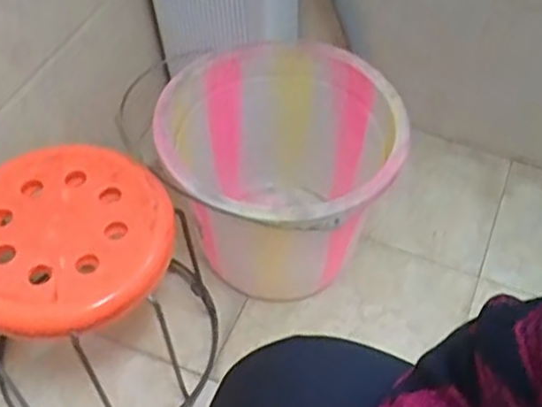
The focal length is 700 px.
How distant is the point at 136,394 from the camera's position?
0.926 meters

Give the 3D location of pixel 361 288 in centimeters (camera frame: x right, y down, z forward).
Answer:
(12.9, 12.2, 99.7)

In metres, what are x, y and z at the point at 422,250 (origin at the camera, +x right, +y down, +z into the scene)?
(0.235, 0.074, 1.079)

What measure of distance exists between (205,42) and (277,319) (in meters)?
0.441

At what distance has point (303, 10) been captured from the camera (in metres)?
1.111

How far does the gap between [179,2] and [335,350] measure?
0.730 m

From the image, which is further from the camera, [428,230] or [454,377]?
[428,230]

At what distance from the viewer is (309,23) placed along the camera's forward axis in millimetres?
1121

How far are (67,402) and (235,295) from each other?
0.863ft

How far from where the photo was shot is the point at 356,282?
1.003 metres

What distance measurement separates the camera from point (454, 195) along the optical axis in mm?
1125

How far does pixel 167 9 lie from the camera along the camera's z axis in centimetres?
106.9

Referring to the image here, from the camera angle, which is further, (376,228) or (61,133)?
(376,228)

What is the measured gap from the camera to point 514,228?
1.125 metres

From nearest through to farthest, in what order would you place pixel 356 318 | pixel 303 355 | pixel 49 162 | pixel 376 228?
pixel 303 355 < pixel 49 162 < pixel 356 318 < pixel 376 228

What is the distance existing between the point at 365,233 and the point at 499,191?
24.8 centimetres

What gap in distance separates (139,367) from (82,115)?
0.362 m

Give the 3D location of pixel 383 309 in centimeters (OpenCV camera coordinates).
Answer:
(15.8, 14.8, 97.6)

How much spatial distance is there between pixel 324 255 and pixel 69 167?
0.350 meters

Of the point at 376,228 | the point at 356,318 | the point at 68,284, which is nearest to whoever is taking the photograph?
the point at 68,284

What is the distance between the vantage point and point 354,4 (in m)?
1.135

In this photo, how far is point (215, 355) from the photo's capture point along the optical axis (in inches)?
37.95

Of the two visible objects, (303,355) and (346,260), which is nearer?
(303,355)
